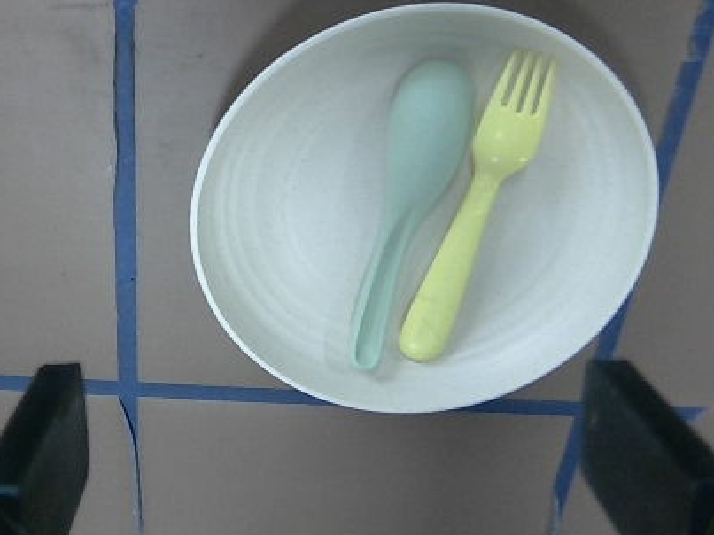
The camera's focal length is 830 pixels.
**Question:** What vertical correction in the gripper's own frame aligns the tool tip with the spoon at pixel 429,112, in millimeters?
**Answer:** 26 mm up

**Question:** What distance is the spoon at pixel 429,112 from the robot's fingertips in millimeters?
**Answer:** 206 mm

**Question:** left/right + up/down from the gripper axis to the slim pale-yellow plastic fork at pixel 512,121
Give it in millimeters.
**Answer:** 83 mm right, then 23 mm up

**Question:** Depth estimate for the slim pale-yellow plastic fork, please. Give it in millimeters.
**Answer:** 341 mm

